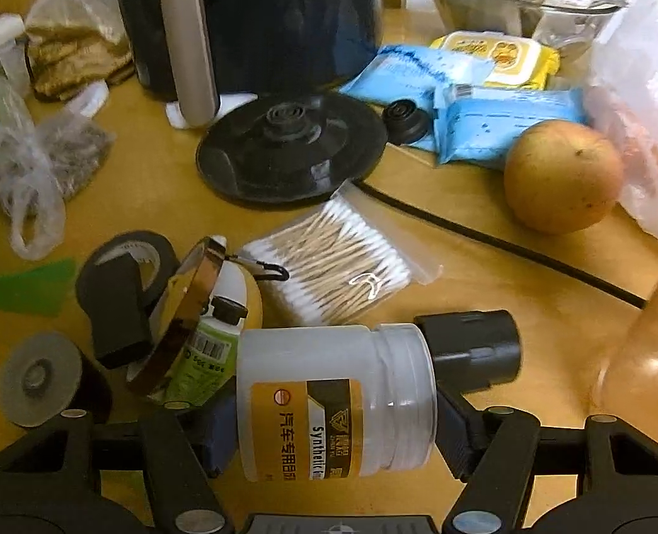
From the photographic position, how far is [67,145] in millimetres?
385

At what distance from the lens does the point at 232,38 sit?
367 mm

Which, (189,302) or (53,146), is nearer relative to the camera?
(189,302)

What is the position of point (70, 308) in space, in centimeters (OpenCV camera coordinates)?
(-17.7, 2.8, 29.0)

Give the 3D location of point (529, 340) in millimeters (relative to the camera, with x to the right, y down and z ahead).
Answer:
(109, 40, 240)

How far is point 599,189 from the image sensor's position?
0.792ft

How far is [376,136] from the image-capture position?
34.6 centimetres

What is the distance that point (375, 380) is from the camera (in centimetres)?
11.8

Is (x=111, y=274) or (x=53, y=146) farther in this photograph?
(x=53, y=146)

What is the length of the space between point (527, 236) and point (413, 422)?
211 mm

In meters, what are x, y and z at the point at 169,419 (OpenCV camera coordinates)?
(-0.032, 0.030, 0.087)

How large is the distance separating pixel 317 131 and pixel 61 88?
39.9 cm

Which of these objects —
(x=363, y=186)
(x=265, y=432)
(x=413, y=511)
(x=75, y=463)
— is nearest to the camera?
(x=75, y=463)

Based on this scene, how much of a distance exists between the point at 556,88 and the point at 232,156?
0.278 m

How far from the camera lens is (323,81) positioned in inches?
16.02

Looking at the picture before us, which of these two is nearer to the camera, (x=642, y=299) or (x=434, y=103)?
(x=642, y=299)

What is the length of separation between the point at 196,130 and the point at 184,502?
394 millimetres

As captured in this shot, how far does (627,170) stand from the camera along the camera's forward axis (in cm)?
27.6

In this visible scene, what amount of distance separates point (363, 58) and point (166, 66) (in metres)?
0.188

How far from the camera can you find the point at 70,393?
0.669ft

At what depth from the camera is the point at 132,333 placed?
0.774 ft

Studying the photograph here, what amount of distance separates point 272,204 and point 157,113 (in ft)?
0.685

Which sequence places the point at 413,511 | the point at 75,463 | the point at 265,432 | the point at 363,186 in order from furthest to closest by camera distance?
the point at 363,186
the point at 413,511
the point at 265,432
the point at 75,463
